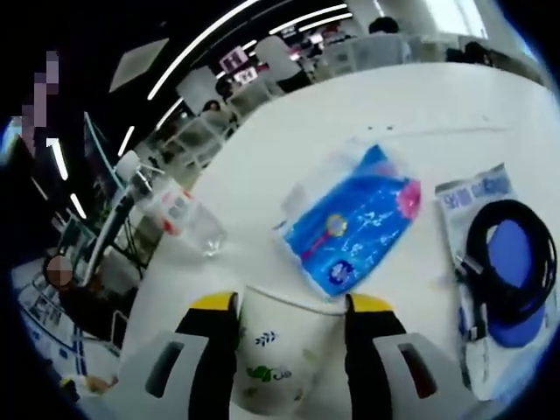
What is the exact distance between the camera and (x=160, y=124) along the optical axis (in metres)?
4.083

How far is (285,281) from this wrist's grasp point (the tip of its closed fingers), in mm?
41

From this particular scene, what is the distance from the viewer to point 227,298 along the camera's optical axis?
0.283ft

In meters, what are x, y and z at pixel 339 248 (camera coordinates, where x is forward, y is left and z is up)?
(0.148, -0.042, -0.029)

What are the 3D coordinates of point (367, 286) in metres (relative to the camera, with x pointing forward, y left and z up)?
(0.127, -0.061, -0.057)

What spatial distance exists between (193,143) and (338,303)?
2121mm

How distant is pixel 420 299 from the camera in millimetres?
98

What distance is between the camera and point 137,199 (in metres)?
0.161

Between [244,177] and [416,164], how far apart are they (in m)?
0.290

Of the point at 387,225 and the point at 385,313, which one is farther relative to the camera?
the point at 387,225

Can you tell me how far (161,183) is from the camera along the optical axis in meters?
0.170

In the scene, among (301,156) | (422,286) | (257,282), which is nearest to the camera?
(422,286)

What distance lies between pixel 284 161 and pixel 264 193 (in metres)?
0.075

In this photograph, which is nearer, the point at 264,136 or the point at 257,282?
the point at 257,282

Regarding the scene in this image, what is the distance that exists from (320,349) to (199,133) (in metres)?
2.040

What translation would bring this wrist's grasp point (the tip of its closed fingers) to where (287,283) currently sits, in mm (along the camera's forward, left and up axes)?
(34, 13, -10)

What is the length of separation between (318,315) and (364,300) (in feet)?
0.181

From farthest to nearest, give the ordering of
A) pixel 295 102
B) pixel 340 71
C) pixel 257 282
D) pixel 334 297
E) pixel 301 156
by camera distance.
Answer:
pixel 340 71
pixel 295 102
pixel 301 156
pixel 257 282
pixel 334 297

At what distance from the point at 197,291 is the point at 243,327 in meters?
0.099

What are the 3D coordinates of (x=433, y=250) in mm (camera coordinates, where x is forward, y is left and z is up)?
(113, -116, -30)

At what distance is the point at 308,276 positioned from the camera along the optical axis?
15.7cm

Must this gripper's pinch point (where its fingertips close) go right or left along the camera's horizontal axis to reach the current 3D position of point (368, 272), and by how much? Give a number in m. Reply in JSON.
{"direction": "right", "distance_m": 0.051}

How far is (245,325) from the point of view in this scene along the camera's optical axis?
0.151m

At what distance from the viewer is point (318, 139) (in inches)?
11.93

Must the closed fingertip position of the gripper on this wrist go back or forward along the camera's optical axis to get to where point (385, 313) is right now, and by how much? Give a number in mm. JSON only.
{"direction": "back", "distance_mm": 52}

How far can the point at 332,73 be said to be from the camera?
2.226 m

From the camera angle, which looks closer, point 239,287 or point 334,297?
point 334,297
